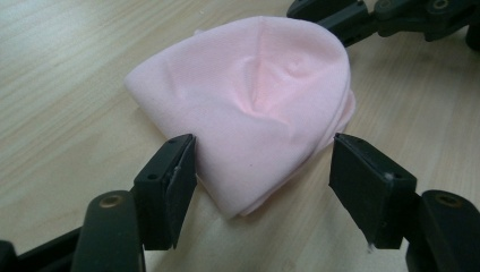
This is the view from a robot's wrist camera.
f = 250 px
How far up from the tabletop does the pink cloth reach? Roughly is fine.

33 mm

